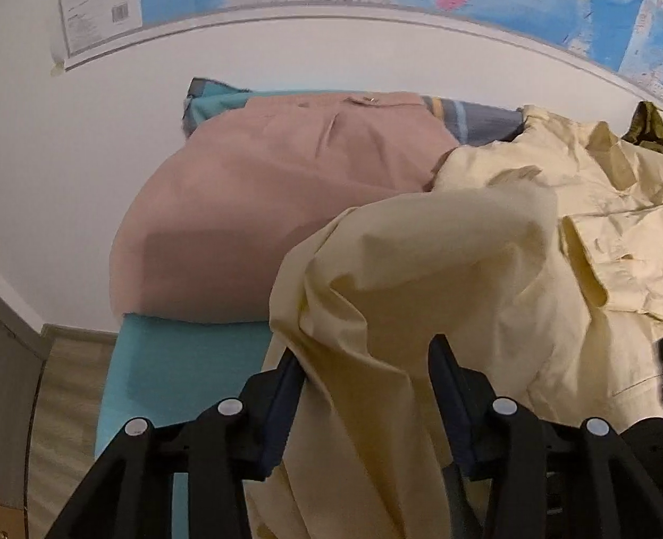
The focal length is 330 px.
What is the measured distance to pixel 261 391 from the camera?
0.294ft

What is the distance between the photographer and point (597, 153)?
1.098 ft

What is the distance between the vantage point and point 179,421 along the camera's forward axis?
0.584ft

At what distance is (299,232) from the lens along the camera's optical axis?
8.30 inches

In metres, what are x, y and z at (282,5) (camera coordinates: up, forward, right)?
(0.285, 0.269, -0.062)

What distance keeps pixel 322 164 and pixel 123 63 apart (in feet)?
1.070

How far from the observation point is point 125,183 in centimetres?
45.3

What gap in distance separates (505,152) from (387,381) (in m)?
0.305

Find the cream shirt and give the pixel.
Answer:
(471, 270)

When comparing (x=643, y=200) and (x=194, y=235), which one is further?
(x=643, y=200)

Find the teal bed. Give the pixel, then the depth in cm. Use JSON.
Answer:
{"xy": [178, 371], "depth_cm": 19.8}

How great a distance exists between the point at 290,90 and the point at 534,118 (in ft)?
1.057

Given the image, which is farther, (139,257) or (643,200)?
(643,200)

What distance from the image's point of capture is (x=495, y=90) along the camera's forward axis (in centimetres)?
33.8

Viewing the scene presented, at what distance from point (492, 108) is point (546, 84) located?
0.092 meters

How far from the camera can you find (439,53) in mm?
310

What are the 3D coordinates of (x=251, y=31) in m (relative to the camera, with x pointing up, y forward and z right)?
(0.267, 0.293, -0.098)

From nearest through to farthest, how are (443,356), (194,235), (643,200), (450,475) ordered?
(443,356) → (450,475) → (194,235) → (643,200)

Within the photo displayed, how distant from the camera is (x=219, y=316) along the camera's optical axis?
21.6 cm
